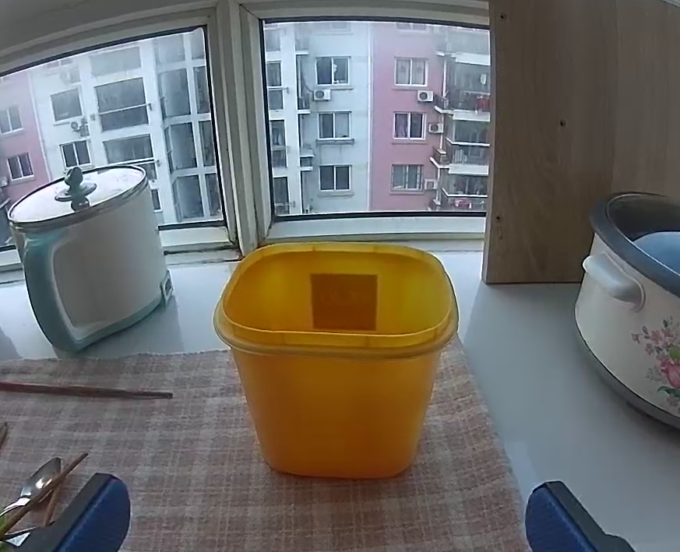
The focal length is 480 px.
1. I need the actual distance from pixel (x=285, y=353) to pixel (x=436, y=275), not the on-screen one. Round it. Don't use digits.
Twelve centimetres.
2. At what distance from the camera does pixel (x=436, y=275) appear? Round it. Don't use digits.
Thirty-two centimetres.
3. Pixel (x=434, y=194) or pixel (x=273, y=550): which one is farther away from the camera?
Pixel (x=434, y=194).
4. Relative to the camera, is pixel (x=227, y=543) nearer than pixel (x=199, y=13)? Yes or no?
Yes.
